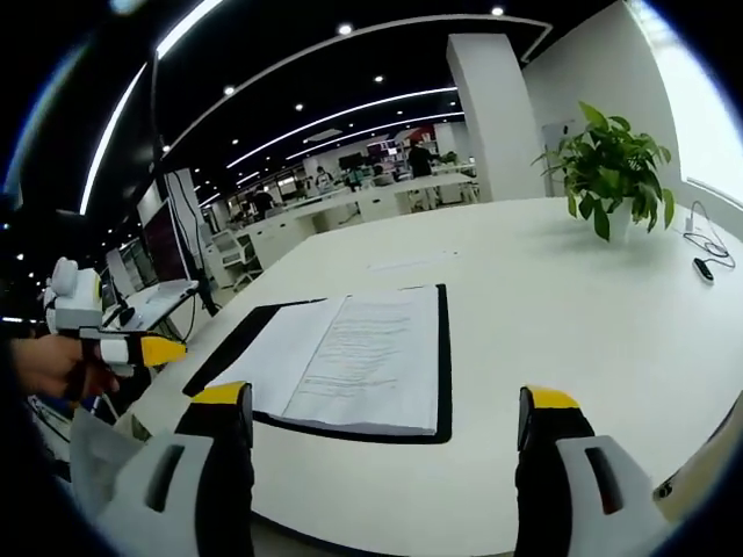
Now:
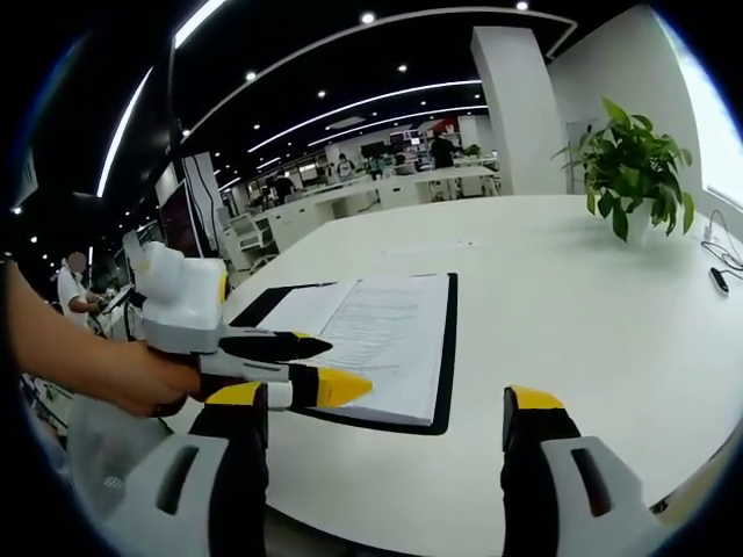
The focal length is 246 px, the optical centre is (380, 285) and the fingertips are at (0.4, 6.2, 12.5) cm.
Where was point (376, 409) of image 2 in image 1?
[378, 422]
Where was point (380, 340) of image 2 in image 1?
[375, 355]
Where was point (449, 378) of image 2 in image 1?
[448, 389]
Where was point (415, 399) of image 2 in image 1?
[416, 411]
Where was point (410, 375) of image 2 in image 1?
[409, 388]
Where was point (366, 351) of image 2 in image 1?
[363, 366]
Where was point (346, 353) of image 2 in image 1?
[344, 370]
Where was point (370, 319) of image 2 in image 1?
[364, 335]
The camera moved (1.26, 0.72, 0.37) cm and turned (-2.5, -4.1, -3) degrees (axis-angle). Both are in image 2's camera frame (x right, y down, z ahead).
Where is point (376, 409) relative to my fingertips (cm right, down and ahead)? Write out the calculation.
Same point in image 1: (378, 422)
Lens distortion: too large to triangulate
Estimated depth ≈ 22.3 cm
Right of the camera ≈ -0.4 cm
Down from the camera ≈ 12.4 cm
From the fingertips = (right, down, depth) − fingertips = (-0.4, 12.4, 22.3) − (0.4, 6.2, 12.5) = (-0.8, 6.2, 9.8) cm
Is that point where the fingertips would close? no
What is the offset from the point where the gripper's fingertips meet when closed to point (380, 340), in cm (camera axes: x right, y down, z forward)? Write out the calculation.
Same point in image 1: (375, 355)
Lens distortion: small
Without the rotation = (375, 355) rotated by (2.5, 4.1, 3) degrees = (389, 344)
Shift in x = 389 − 380 = 9 px, too small to triangulate
Estimated depth ≈ 32.3 cm
Right of the camera ≈ -0.1 cm
Down from the camera ≈ 7.4 cm
From the fingertips = (right, down, depth) − fingertips = (-0.1, 7.4, 32.3) − (0.4, 6.2, 12.5) = (-0.5, 1.2, 19.8) cm
Is that point where the fingertips would close? no
